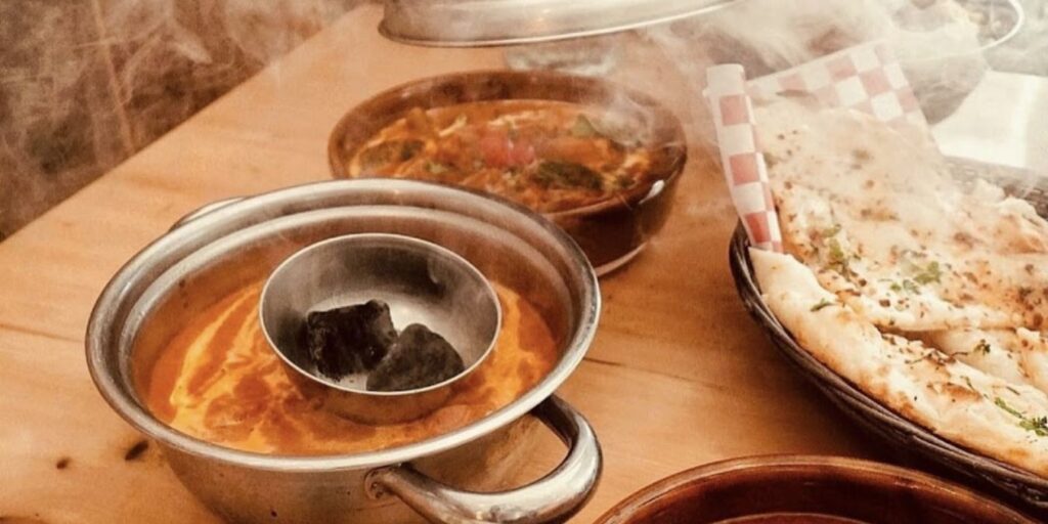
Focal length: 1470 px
**Question:** If I'm looking through this camera, how far away is the red and white checkered paper near (816, 78)? Answer in cm.
**Answer:** 63 centimeters

**Question:** For this image, determine the depth of the charcoal piece near (417, 361). Answer in cm.
**Answer:** 49 centimeters

**Question:** How far apart are the charcoal piece near (417, 361) and the bowl handle near (204, 211) in real space, point to point? Answer in cm.
**Answer:** 10 centimeters

**Question:** Along the viewing direction, how far away is the bowl handle near (204, 211)? Answer in cm.
**Answer:** 52 centimeters

**Question:** Need the camera-distance difference: pixel (367, 74) minus pixel (227, 275). Answer in cm.
**Answer:** 26 centimeters

**Question:** How far is the small metal cup from me, looking through this camera? Answer in cm.
**Answer:** 54 centimeters

